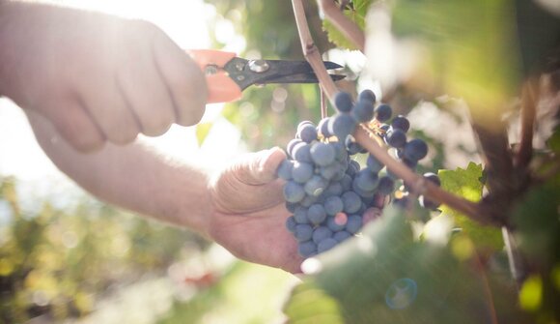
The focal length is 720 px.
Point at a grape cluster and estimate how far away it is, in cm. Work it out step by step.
Position in the image: (339, 175)
Edge pixels: (298, 250), (387, 105)
Apparent size = √((387 − 298)² + (250 − 105)²) = 170 px
Physical size ≈ 12.8 cm
Depth = focal length × physical size ÷ apparent size = 720 × 12.8 ÷ 170 = 54.2 cm
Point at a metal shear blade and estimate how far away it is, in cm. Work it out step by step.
Position in the image: (274, 72)
Edge pixels: (224, 69), (345, 75)
Apparent size = √((345 − 224)² + (75 − 69)²) = 121 px
Physical size ≈ 10.3 cm
Depth = focal length × physical size ÷ apparent size = 720 × 10.3 ÷ 121 = 61.3 cm
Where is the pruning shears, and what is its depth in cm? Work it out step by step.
Position in the image: (249, 73)
Edge pixels: (203, 71), (344, 76)
Apparent size = √((344 − 203)² + (76 − 71)²) = 141 px
Physical size ≈ 12.0 cm
Depth = focal length × physical size ÷ apparent size = 720 × 12.0 ÷ 141 = 61.3 cm
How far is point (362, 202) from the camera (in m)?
0.56
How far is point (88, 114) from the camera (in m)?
0.55
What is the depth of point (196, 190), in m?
0.79
